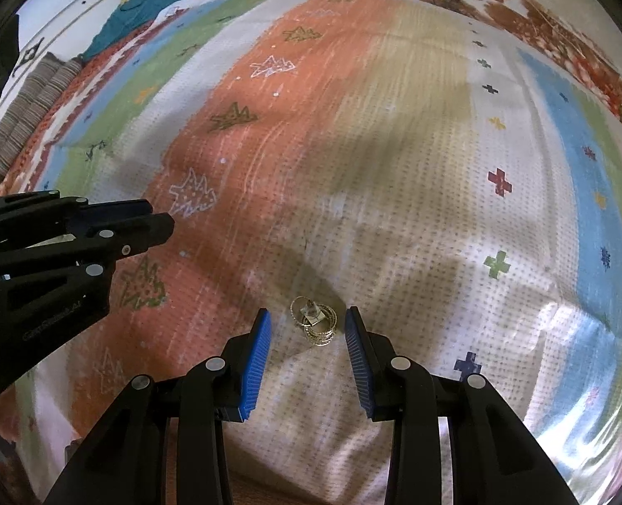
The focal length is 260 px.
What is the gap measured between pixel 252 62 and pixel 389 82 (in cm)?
12.5

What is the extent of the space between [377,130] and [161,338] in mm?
185

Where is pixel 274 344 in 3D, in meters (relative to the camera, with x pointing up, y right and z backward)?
(-0.046, -0.019, -0.121)

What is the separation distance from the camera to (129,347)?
12.3 cm

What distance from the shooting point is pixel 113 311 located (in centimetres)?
13.0

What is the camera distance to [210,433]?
4.9cm

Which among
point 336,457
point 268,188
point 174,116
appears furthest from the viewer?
point 174,116

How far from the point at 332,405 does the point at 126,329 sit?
0.434 ft

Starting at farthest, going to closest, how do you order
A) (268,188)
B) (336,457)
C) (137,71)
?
1. (137,71)
2. (268,188)
3. (336,457)

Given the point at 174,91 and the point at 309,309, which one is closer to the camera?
the point at 309,309

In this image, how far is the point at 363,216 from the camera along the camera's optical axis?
13.2cm

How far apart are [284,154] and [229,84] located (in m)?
0.106

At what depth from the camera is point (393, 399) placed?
0.215ft

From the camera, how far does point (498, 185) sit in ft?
0.416

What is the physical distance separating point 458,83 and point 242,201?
0.673 ft

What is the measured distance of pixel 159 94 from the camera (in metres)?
0.188

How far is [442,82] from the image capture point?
0.522 feet

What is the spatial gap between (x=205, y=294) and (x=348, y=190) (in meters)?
0.098

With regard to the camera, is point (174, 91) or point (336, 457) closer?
point (336, 457)

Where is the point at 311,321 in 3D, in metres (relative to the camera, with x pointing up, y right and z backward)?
(-0.034, 0.000, -0.123)

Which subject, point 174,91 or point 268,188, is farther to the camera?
point 174,91

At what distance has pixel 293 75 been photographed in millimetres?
174

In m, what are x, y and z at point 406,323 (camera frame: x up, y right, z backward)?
(-0.034, 0.046, -0.115)
